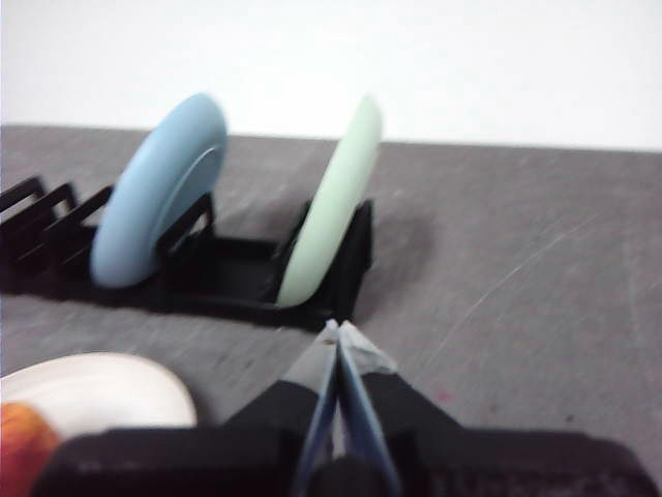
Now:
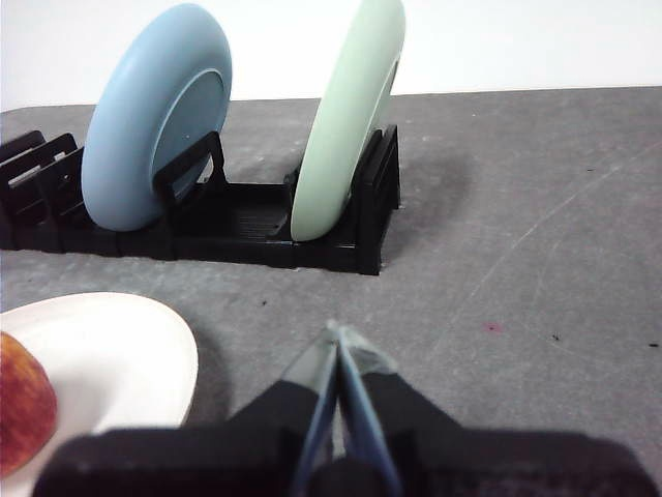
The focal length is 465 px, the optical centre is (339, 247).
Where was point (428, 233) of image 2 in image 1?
[395, 297]
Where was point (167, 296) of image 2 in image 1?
[161, 353]
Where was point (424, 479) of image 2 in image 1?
on the gripper
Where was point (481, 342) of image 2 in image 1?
hidden
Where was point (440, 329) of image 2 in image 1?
hidden
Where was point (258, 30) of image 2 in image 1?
[245, 73]
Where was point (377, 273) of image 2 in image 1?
hidden
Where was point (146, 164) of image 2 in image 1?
[149, 237]
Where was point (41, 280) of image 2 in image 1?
[43, 329]
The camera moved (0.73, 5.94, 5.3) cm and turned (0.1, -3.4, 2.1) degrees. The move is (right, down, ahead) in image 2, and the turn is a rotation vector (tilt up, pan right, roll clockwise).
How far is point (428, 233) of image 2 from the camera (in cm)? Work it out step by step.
Match in image 1: (395, 297)
Lens distortion: small
Without the rotation = (395, 297) rotated by (-0.1, 3.4, -2.1) degrees = (425, 296)
Disparity in y = 296 - 233 = 63 px
Pixels from centre = 296 - 247 = 49 px
Depth = (focal length * move down - pixels from centre * move ahead) / disparity = (465 * 5.94 - 49 * 5.3) / 63 = (2762.1 - 259.7) / 63 = 2502.4 / 63 = 39.7 cm
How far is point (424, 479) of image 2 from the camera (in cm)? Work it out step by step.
Match in image 1: it moves with the camera, so can't triangulate
Estimated depth ≈ 5.4 cm
